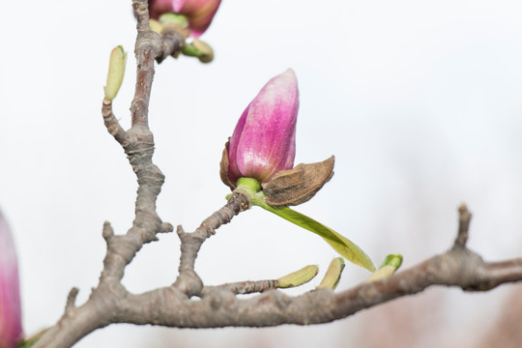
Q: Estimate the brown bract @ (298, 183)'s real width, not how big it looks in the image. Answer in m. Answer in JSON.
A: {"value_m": 0.015}
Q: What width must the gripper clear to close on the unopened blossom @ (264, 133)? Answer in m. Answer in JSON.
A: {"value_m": 0.027}
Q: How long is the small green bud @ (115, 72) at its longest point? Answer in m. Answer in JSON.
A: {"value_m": 0.021}
